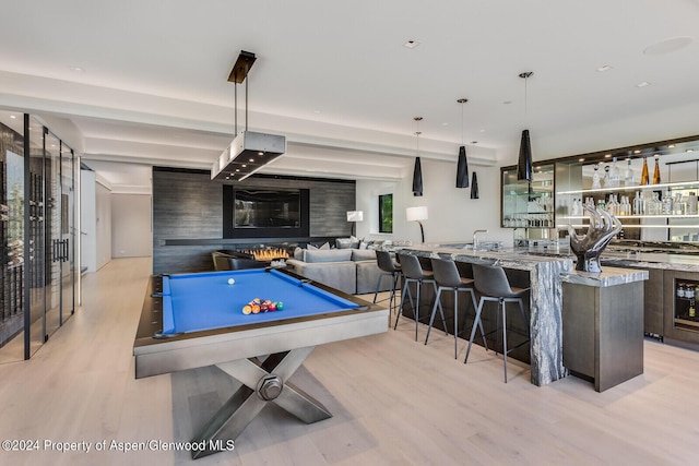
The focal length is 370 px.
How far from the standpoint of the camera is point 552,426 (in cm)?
252

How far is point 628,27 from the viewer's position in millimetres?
3031

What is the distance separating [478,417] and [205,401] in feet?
6.73

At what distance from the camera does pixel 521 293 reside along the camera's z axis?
3.36 metres

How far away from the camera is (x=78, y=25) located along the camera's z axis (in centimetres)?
299

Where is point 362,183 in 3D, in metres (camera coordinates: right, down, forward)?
(0.41, -1.61, 12.27)

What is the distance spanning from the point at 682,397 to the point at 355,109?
461cm

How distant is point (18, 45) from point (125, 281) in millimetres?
6475

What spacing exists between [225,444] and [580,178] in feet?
21.6

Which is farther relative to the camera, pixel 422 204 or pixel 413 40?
pixel 422 204

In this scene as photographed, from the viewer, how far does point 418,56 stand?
3572 millimetres

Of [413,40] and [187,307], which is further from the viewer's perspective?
[413,40]

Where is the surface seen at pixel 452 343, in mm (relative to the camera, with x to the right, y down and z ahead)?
(1169, 1250, 4242)

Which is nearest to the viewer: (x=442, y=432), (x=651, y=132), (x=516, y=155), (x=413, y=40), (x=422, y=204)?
(x=442, y=432)

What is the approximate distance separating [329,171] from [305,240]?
2.19 metres

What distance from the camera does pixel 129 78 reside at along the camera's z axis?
4070 mm

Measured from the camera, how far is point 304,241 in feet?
36.8

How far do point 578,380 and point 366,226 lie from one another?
372 inches

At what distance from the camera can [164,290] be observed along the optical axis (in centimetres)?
306

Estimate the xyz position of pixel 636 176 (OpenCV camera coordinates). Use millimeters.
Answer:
(4299, -852, 5613)

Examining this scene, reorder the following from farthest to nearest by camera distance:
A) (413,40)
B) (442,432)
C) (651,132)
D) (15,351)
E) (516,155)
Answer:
1. (516,155)
2. (651,132)
3. (15,351)
4. (413,40)
5. (442,432)

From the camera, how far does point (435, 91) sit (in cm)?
454

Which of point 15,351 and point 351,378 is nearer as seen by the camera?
point 351,378
